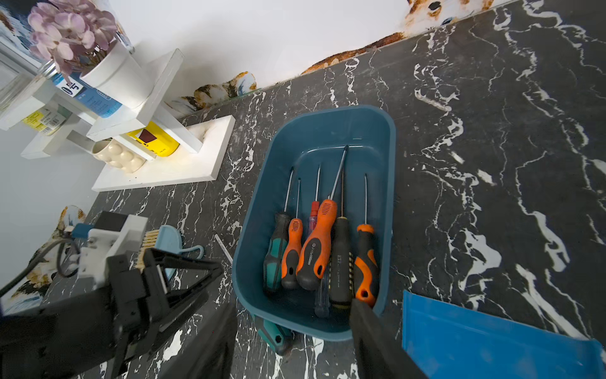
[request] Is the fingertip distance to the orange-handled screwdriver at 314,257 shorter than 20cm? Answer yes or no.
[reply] yes
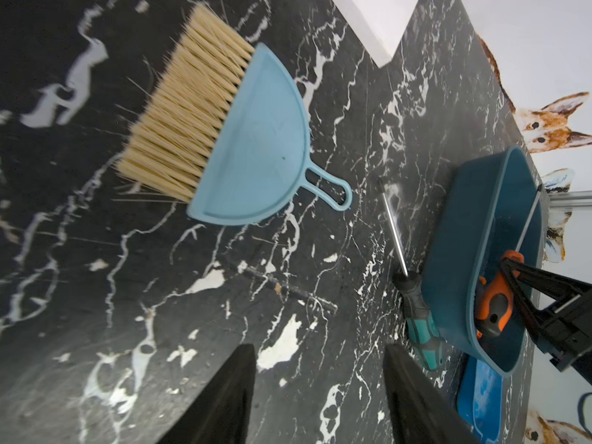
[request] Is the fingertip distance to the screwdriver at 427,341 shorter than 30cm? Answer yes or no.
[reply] yes
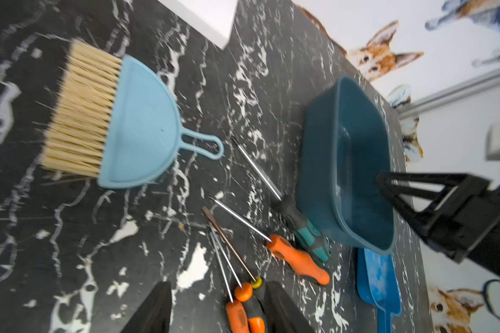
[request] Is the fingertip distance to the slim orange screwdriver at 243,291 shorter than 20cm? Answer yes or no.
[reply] yes
